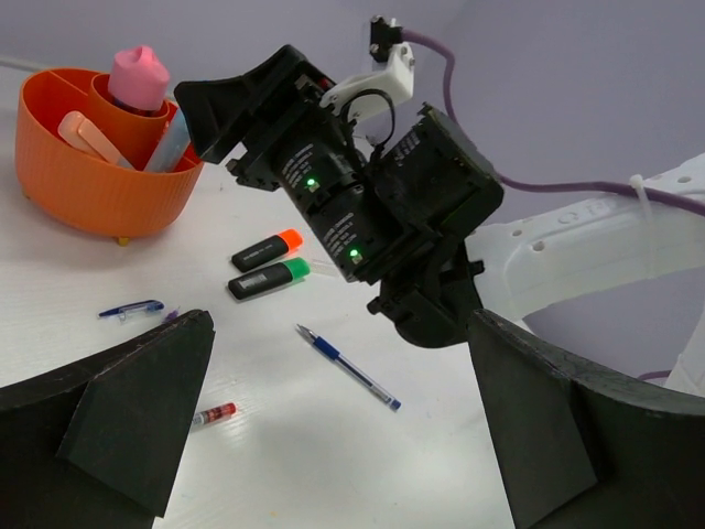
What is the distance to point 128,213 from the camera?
378 millimetres

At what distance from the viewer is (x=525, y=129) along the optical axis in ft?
2.59

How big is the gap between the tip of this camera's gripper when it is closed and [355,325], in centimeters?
36.2

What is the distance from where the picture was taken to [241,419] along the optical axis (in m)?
0.35

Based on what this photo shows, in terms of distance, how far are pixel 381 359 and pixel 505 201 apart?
48.8 cm

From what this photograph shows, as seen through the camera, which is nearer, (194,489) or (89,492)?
(89,492)

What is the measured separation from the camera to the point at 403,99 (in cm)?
29.9

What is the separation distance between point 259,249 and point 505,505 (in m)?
0.38

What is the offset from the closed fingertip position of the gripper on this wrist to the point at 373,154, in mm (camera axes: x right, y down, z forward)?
(18, -91, 128)

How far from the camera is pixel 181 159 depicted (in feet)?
1.30

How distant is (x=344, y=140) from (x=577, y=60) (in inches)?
24.54

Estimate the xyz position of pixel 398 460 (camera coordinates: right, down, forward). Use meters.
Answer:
(0.040, 0.180, 0.408)

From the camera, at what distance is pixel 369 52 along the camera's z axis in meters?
0.29

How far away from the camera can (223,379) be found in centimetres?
36.6

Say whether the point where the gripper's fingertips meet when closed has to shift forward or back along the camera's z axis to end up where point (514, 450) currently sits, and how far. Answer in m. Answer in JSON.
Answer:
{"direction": "back", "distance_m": 0.041}

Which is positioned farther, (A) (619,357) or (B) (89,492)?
(A) (619,357)

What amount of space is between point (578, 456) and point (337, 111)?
0.885 feet

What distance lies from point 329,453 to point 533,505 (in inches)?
11.89

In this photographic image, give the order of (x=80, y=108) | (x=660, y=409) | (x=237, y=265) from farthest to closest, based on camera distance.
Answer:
(x=237, y=265)
(x=80, y=108)
(x=660, y=409)

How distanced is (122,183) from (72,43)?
0.33 metres

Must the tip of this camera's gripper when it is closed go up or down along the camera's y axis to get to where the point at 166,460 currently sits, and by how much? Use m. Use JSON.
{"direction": "down", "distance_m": 0.035}

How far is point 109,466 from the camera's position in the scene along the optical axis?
0.09 m

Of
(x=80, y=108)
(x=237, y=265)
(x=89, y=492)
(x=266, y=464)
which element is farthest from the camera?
(x=237, y=265)

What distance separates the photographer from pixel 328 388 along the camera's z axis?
0.42 metres

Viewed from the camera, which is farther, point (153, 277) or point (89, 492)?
point (153, 277)

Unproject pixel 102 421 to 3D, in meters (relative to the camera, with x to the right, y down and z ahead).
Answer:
(-0.051, 0.031, 0.087)

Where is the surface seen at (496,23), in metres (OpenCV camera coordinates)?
(0.265, -0.465, 0.804)
